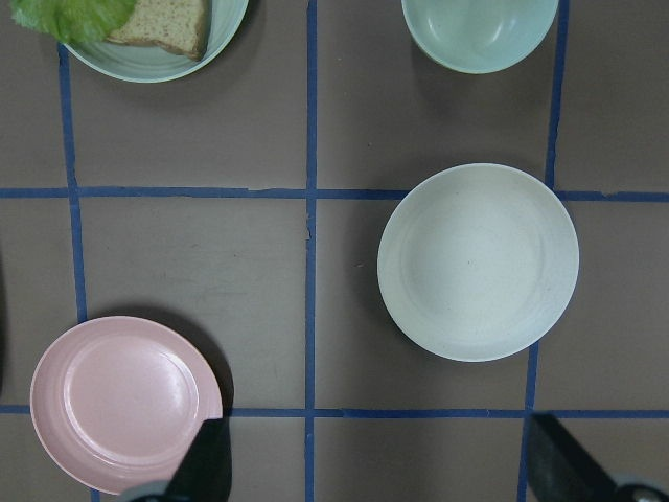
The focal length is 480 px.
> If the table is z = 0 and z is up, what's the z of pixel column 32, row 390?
1.8 cm.
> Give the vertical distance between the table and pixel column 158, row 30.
2.8 cm.
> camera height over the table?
49.9 cm.
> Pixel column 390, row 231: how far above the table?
2.0 cm.
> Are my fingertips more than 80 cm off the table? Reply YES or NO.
NO.
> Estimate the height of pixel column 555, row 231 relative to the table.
1.9 cm.
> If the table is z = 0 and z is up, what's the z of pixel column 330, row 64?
0.0 cm.
